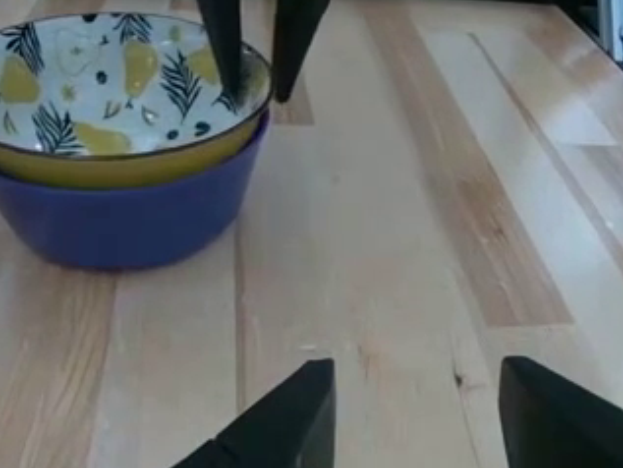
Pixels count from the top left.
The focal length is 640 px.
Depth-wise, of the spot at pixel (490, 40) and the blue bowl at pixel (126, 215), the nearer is the blue bowl at pixel (126, 215).
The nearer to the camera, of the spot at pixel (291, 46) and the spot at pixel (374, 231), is the spot at pixel (291, 46).
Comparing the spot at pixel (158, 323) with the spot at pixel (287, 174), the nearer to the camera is the spot at pixel (158, 323).
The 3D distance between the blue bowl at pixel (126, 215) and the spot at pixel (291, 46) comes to 86 mm.
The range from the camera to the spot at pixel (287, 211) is 293 mm.
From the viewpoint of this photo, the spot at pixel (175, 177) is 224 mm away.
